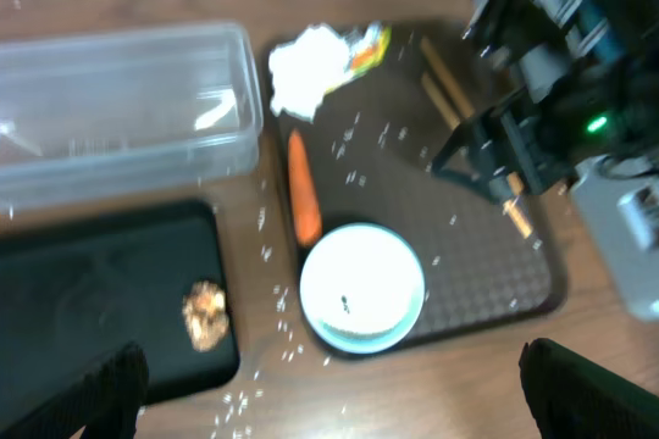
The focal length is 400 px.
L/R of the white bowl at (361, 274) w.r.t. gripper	right
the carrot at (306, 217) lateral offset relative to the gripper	3.1 centimetres to the left
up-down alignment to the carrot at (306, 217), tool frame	10.9 centimetres down
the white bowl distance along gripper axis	27.9 centimetres
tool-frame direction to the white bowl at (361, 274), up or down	down
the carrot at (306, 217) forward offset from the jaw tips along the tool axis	30.5 centimetres
